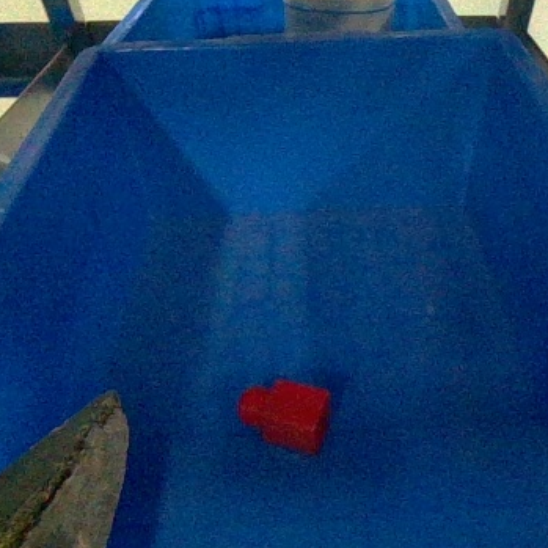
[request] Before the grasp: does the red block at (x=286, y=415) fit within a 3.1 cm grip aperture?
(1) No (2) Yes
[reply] 1
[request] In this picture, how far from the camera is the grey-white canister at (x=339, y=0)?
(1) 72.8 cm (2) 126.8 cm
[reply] 1
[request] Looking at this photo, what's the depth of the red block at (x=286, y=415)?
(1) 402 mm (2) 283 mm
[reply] 1
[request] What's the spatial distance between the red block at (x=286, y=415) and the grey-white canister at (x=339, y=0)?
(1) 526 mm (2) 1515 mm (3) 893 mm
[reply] 1
